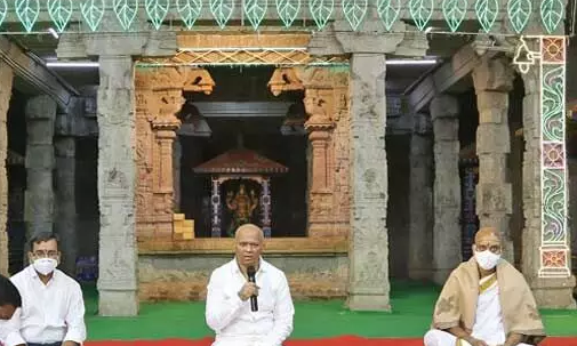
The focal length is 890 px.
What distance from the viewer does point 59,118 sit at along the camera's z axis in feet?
62.6

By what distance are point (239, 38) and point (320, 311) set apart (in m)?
4.43

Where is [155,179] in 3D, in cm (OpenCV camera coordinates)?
(-248, 13, 1661)

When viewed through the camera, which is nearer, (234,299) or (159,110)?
(234,299)

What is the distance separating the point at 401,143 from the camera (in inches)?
830

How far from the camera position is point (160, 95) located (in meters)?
16.5

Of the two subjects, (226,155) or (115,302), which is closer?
(115,302)

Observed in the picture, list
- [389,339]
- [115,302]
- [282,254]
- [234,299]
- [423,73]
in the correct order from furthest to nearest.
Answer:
1. [423,73]
2. [282,254]
3. [115,302]
4. [389,339]
5. [234,299]

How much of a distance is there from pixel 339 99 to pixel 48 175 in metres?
5.80

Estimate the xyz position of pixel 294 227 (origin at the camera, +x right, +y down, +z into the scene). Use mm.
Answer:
(136, 1348, 21892)

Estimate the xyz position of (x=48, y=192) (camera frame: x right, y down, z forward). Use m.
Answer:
(-4.63, 0.38, 17.07)

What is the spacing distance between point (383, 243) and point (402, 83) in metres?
8.05

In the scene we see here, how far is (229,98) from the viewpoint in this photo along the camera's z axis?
1980cm

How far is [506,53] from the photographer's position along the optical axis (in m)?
13.3

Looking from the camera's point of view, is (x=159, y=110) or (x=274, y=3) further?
(x=159, y=110)

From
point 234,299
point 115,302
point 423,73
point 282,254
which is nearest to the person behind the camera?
point 234,299

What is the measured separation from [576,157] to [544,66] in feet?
9.51

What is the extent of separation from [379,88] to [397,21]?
3.23ft

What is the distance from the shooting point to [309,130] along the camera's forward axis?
16964 millimetres

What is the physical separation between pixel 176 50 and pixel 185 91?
6.73 metres

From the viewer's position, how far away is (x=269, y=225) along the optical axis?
19.2 m

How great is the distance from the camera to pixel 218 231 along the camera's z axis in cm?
1905

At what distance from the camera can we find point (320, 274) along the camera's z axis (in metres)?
14.8
